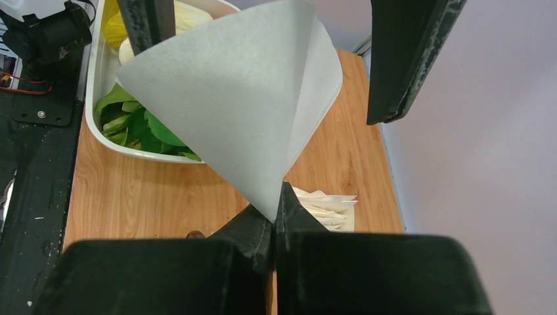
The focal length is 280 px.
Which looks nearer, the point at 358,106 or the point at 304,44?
the point at 304,44

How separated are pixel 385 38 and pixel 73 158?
19.11 inches

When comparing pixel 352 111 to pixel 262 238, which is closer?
pixel 262 238

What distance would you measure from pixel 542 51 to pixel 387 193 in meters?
0.418

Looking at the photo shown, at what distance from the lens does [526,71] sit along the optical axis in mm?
544

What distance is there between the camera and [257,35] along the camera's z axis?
69 millimetres

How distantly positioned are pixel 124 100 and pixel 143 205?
166mm

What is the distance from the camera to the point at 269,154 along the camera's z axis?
8.1 centimetres

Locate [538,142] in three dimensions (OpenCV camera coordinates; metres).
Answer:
(0.488, -0.026, 0.518)

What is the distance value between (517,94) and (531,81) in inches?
1.22

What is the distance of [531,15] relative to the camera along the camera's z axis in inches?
21.45

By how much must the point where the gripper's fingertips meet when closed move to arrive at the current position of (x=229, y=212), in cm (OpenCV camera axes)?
(-7.9, 8.5, 36.8)

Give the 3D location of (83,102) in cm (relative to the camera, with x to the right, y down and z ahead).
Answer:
(-31.8, -8.8, 46.3)

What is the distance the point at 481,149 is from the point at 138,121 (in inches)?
26.38

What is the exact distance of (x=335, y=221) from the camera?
1.568 feet

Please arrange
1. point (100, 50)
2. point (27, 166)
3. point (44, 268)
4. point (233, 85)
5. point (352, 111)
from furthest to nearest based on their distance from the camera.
point (352, 111) → point (100, 50) → point (27, 166) → point (44, 268) → point (233, 85)

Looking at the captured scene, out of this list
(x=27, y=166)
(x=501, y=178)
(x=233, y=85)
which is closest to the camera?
(x=233, y=85)

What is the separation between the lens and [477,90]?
615 mm

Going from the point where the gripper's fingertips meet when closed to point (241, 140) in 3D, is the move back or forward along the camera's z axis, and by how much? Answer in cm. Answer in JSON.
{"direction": "back", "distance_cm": 7.3}

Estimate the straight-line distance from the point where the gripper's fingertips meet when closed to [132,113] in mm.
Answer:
344

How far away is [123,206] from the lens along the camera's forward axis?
0.438m

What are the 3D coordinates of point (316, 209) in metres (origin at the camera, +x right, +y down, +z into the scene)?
(0.067, 0.088, 0.461)

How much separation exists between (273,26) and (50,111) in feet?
1.630

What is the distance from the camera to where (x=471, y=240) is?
1.972 ft

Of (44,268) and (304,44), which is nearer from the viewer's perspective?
(304,44)

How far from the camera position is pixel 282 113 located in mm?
80

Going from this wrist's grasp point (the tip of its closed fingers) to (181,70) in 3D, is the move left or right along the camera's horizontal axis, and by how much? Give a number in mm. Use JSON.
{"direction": "left", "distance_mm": 16}
